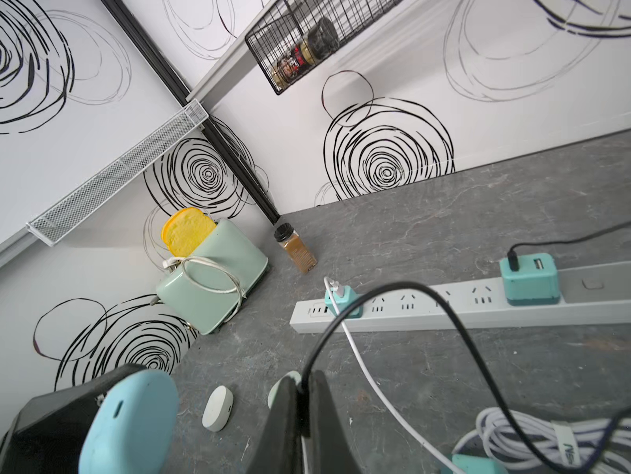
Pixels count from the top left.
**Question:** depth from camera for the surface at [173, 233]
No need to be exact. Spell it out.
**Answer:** Six hundred five millimetres

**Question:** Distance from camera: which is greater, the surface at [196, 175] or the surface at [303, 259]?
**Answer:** The surface at [196, 175]

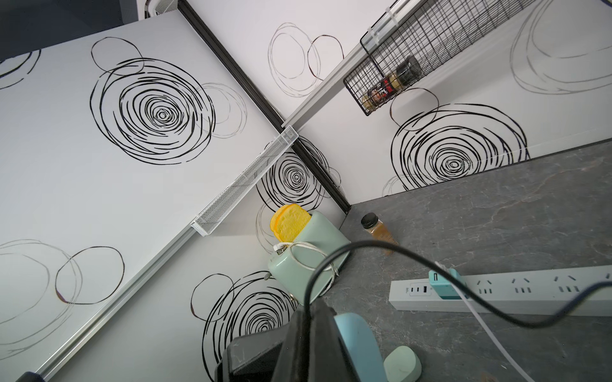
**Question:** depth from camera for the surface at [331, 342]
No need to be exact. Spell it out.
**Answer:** Sixty-nine millimetres

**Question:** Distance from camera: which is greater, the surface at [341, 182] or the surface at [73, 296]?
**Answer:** The surface at [341, 182]

